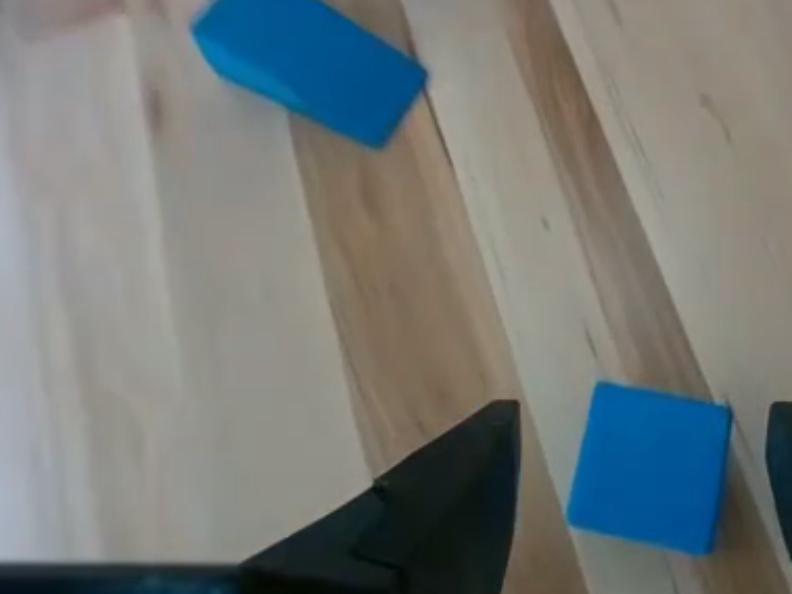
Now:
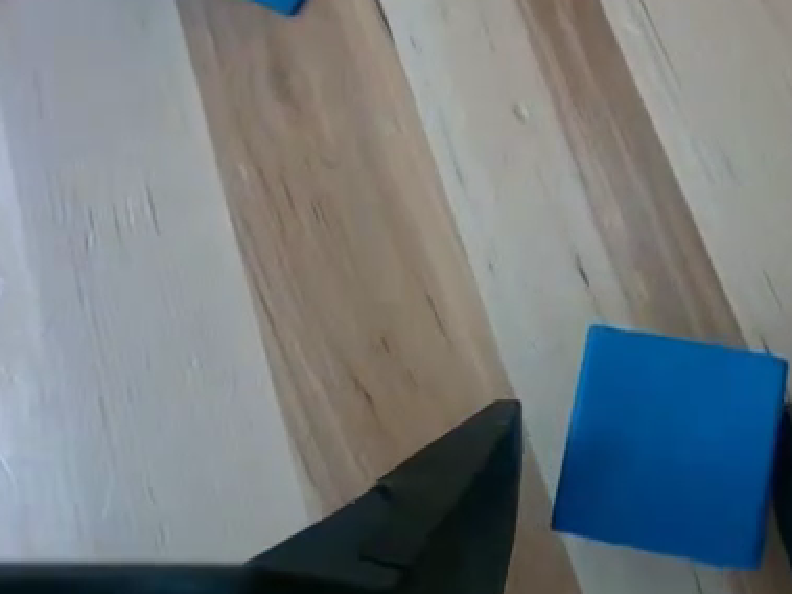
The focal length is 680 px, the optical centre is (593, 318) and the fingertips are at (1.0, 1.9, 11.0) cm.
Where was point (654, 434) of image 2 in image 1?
[639, 454]
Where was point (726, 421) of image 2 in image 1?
[689, 453]
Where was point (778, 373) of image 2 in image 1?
[726, 421]
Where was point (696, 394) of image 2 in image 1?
[670, 428]
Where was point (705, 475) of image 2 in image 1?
[674, 482]
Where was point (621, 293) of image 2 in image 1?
[620, 359]
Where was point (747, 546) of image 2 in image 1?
[703, 538]
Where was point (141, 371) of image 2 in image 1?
[255, 413]
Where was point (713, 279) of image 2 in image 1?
[689, 350]
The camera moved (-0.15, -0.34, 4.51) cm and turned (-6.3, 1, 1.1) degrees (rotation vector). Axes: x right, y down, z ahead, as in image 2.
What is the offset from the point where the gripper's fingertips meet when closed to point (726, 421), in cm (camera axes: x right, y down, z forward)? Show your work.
Match in image 1: (689, 453)
Lens distortion: small
Without the rotation = (689, 453) rotated by (6.3, -1, -1.1) degrees = (677, 375)
Parallax in x = 677 − 726 = -49 px
Pixels from centre = 677 − 593 = 84 px
Depth = (focal length × move right − pixels from centre × move ahead) / parallax = (680 × (-0.15) − 84 × 4.51) / (-49) = (-102 − 378.84) / (-49) = -480.84 / (-49) = 9.8 cm
Right of the camera = (x − centre x) × depth / focal length = (726 − 593) × 9.8 / 680 = 1.9 cm
Down from the camera = (y − centre y) × depth / focal length = (421 − 318) × 9.8 / 680 = 1.5 cm
Offset = (right, down, depth) − fingertips = (1.9, 1.5, 9.8) − (1.0, 1.9, 11.0) = (0.9, -0.4, -1.2) cm
Between the fingers? yes
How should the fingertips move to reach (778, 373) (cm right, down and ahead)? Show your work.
Match in image 1: (726, 421)
Lens distortion: small
Without the rotation = (726, 421) rotated by (6.3, -1, -1.1) degrees = (714, 343)
Parallax in x = 714 − 778 = -64 px
Pixels from centre = 714 − 593 = 121 px
Depth = (focal length × move right − pixels from centre × move ahead) / parallax = (680 × (-0.15) − 121 × 4.51) / (-64) = (-102 − 545.71) / (-64) = -647.71 / (-64) = 10.1 cm
Right of the camera = (x − centre x) × depth / focal length = (778 − 593) × 10.1 / 680 = 2.7 cm
Down from the camera = (y − centre y) × depth / focal length = (373 − 318) × 10.1 / 680 = 0.8 cm
Offset = (right, down, depth) − fingertips = (2.7, 0.8, 10.1) − (1.0, 1.9, 11.0) = (1.7, -1.1, -0.9) cm
Between the fingers? maybe
